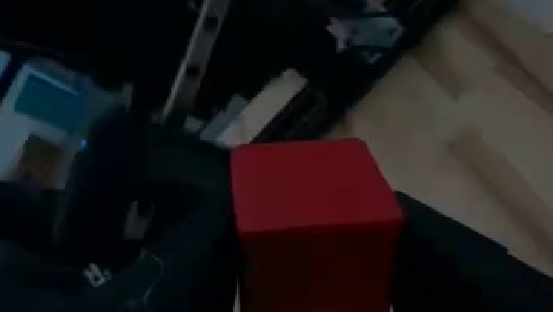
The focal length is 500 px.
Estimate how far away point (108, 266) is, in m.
0.198
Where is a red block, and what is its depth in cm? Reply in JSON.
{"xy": [320, 219], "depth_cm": 8.9}
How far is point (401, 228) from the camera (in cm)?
8.9
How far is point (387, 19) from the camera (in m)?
0.527
